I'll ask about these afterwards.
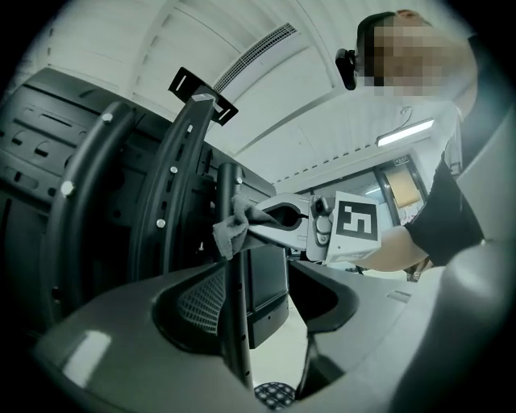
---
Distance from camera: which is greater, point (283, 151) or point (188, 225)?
Farther: point (283, 151)
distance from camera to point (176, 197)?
The camera is 17.3 cm from point (176, 197).
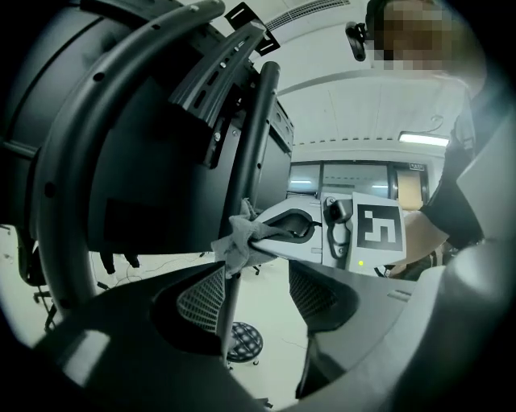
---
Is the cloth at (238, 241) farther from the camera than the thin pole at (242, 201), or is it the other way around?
The thin pole is the farther one.
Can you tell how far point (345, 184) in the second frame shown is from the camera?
Estimated at 260.7 cm.
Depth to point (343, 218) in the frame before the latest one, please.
The depth is 13.4 cm.
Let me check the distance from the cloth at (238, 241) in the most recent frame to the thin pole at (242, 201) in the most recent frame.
About 6.4 cm apart.
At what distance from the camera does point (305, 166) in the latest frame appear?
I'd say 328.2 cm.
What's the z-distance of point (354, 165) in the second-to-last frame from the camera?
222.0 cm from the camera.
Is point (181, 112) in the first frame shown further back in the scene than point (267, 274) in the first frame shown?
no
